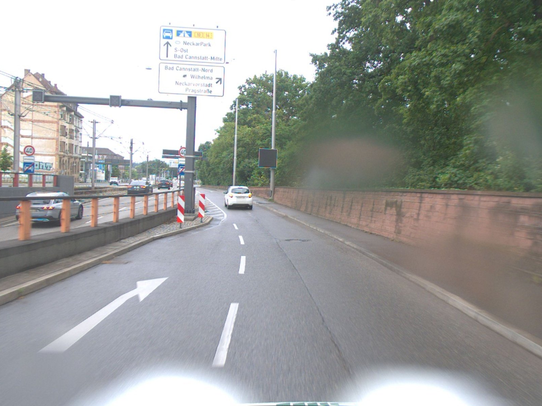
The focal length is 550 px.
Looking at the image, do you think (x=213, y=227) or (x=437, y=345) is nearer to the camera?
(x=437, y=345)

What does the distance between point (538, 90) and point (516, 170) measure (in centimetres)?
366

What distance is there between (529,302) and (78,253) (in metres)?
9.16

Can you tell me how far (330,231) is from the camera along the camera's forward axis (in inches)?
878

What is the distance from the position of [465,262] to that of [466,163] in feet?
13.5

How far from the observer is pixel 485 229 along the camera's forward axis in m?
12.0

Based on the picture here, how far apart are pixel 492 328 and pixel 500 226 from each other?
16.7ft

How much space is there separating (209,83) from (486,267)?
1726 centimetres

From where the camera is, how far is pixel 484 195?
552 inches

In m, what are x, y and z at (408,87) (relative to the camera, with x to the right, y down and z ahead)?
(4.60, -3.71, 18.17)

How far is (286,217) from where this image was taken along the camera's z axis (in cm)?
3144

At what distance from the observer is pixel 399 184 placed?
21.9 m

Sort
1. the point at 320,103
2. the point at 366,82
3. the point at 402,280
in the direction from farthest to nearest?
the point at 320,103, the point at 366,82, the point at 402,280

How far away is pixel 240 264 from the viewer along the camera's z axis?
44.1ft

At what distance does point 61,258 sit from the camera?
11.2 metres

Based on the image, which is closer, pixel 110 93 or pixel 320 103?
pixel 110 93

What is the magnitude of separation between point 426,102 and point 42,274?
1441 cm

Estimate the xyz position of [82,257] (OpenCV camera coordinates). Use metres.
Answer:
(-4.23, 1.17, 12.49)

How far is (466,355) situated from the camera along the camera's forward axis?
602 centimetres

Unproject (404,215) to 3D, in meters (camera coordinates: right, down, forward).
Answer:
(4.27, 0.36, 17.40)

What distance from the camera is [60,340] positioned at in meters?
6.52

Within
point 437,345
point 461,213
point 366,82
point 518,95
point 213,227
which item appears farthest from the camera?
point 366,82

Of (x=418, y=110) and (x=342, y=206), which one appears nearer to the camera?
(x=418, y=110)
